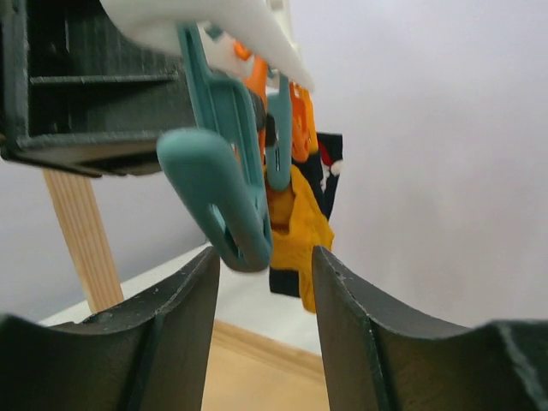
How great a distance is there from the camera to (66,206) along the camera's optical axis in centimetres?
39.2

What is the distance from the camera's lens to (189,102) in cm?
11.5

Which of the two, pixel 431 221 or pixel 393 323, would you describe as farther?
pixel 431 221

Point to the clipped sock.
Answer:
[299, 230]

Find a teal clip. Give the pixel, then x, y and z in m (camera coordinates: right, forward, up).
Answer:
(224, 199), at (-0.012, 0.084, 0.002)

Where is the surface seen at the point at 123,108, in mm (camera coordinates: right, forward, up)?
(-54, 119, 36)

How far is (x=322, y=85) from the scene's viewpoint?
55.1cm

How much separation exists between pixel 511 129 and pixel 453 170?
0.082 meters

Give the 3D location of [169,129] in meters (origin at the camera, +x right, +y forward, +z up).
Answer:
(-0.036, 0.115, 0.027)

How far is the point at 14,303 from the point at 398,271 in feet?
2.506

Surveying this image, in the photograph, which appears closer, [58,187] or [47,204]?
[58,187]

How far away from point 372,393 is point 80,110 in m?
0.127

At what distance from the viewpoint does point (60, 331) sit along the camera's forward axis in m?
0.040

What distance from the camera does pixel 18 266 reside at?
0.670m

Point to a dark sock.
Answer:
(328, 162)

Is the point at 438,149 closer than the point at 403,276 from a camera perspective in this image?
Yes

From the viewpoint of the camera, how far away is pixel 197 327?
0.101 m

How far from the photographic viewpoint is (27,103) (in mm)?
110

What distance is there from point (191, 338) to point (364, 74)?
0.489 m

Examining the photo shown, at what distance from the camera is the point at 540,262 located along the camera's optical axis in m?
0.401
